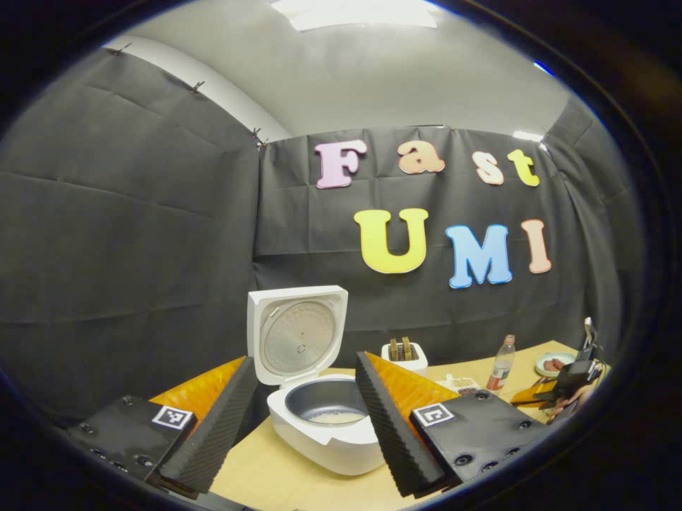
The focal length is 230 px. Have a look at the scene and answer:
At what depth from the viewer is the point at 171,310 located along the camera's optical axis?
599 mm

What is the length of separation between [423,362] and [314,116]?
10.548 feet

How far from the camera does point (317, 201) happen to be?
1.139 meters

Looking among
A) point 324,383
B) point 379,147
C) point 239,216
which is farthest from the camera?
point 379,147

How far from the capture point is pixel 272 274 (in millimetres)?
1075

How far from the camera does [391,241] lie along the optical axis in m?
1.017

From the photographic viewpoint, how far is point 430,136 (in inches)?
43.77

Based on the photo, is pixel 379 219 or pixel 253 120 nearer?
pixel 379 219

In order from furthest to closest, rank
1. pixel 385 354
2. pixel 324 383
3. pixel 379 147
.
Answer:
pixel 379 147
pixel 385 354
pixel 324 383

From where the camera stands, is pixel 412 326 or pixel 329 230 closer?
pixel 412 326

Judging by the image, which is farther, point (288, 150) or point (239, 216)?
point (288, 150)

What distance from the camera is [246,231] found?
1.092 metres

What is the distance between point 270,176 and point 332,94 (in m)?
1.900

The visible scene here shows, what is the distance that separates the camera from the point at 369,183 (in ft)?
3.646

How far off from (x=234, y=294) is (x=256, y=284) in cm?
16.3

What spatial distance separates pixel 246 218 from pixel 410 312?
96.5cm

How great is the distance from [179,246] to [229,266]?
0.298 metres

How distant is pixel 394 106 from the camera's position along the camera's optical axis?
7.276 feet

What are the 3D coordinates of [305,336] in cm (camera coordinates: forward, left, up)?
(50.1, 7.8, -21.7)

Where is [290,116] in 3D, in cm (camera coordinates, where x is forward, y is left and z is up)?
(250.2, 59.3, 217.5)

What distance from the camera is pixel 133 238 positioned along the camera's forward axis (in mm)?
476

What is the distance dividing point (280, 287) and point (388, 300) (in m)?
0.512

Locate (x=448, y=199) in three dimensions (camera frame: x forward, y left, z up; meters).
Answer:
(1.015, -0.546, 0.309)
